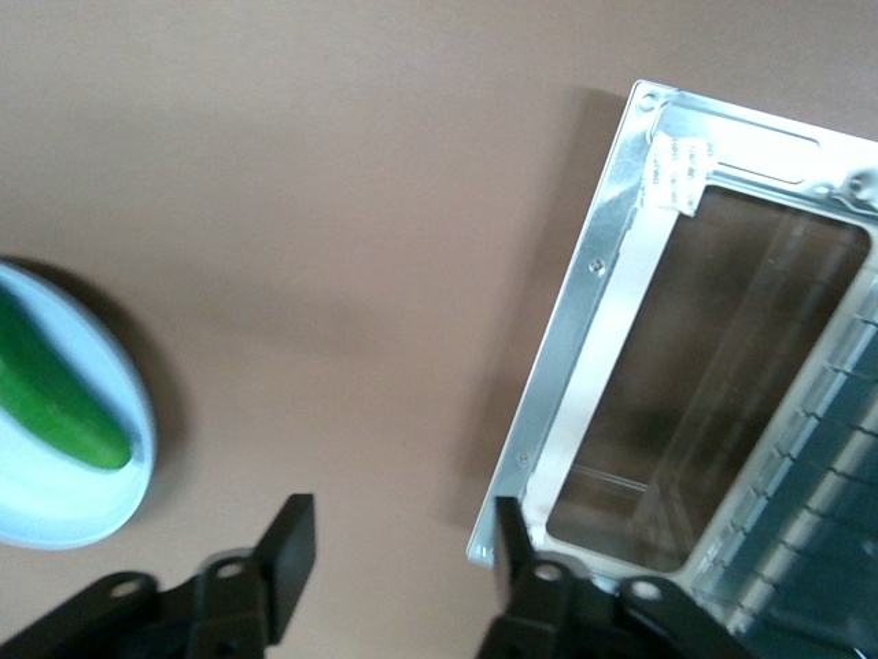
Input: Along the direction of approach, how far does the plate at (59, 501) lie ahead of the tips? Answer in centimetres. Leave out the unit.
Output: 23.1
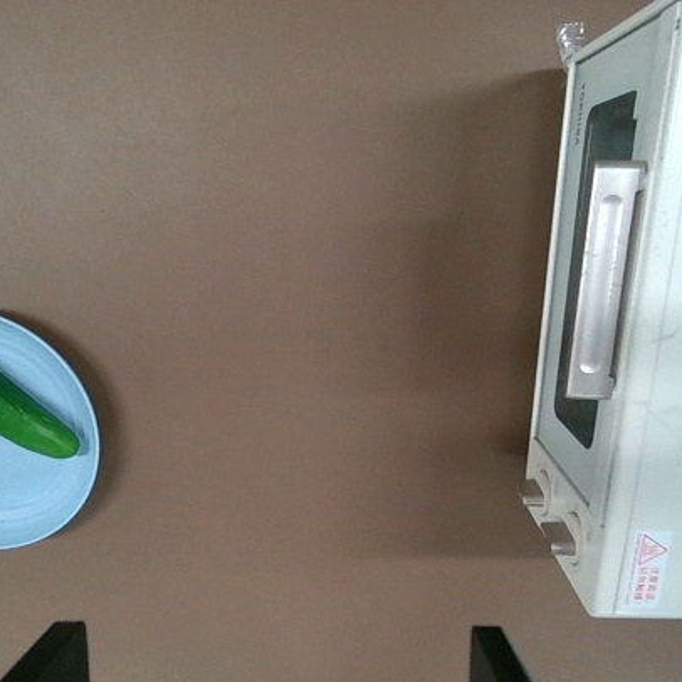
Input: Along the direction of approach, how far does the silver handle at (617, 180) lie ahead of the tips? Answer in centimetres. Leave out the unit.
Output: 21.2
